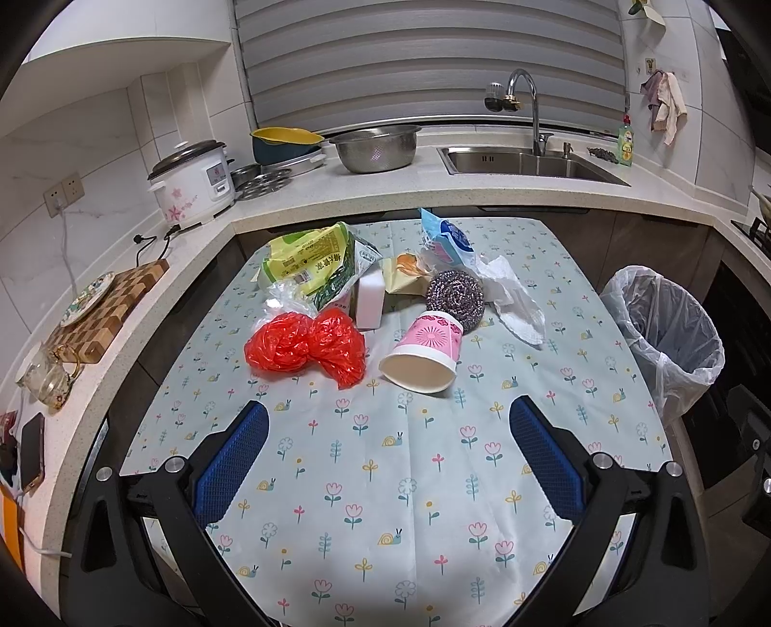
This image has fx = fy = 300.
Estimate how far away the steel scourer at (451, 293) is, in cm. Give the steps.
Actual size ≈ 7.7 cm
Edges: (430, 280), (483, 313)
Apparent size = √((483 - 430)² + (313 - 280)²) = 62 px
Distance = focal length · actual size / apparent size = 300 · 7.7 / 62 = 37.3 cm
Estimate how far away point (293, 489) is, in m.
0.238
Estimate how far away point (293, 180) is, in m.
0.878
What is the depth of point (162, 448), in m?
0.276
